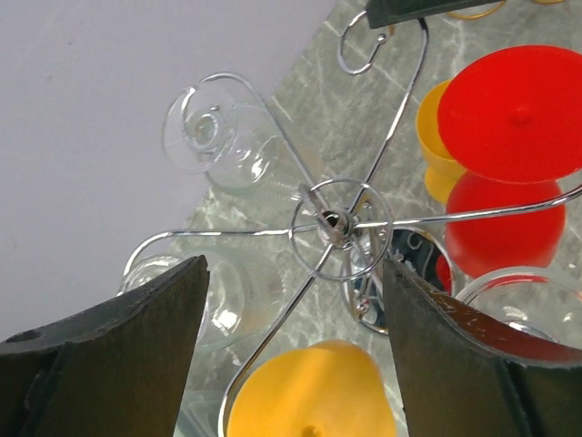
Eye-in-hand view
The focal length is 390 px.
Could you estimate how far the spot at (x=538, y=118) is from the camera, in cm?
16.8 centimetres.

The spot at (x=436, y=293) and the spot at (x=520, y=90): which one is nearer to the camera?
The spot at (x=436, y=293).

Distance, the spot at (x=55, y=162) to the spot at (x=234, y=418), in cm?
37.9 centimetres.

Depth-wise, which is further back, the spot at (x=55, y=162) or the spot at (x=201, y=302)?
The spot at (x=55, y=162).

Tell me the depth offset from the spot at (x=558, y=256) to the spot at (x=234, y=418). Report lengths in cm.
-26.3 centimetres.

